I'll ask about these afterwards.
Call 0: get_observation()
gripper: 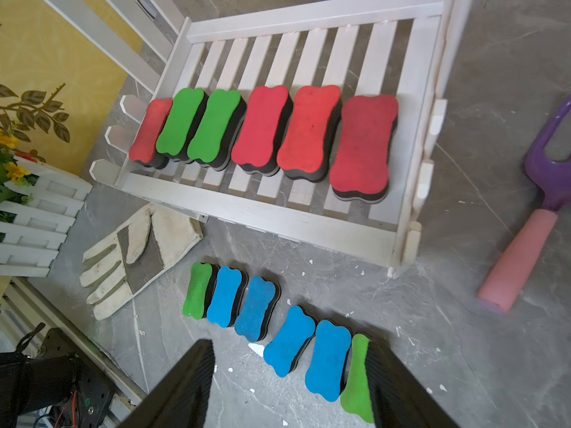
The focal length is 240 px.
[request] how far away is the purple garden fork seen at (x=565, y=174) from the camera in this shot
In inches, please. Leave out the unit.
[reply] 9.4
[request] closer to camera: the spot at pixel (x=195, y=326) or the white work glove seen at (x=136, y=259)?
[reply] spot at pixel (x=195, y=326)
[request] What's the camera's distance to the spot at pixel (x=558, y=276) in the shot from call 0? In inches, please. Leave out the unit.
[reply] 8.9
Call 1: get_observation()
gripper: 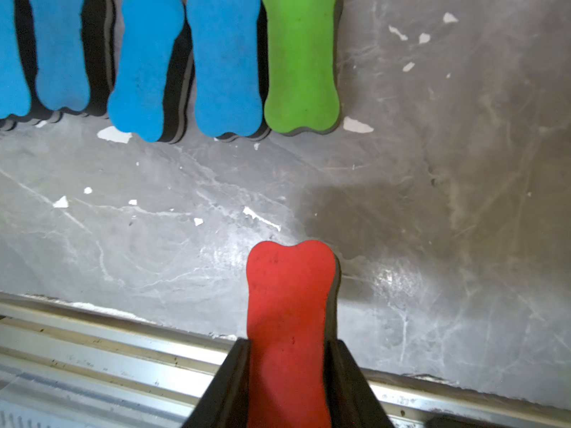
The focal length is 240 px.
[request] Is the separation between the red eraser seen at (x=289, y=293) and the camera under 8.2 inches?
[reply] Yes
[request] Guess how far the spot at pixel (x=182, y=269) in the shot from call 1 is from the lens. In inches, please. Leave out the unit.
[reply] 6.6
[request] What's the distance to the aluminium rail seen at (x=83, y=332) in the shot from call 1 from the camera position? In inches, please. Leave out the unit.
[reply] 7.6
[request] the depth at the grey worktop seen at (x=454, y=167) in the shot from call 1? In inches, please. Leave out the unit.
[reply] 5.0
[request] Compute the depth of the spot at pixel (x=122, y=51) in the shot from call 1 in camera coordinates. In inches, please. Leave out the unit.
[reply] 5.2
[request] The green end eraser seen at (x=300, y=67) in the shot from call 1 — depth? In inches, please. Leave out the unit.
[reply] 4.5
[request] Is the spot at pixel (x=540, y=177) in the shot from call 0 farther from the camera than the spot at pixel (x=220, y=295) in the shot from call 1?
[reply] Yes
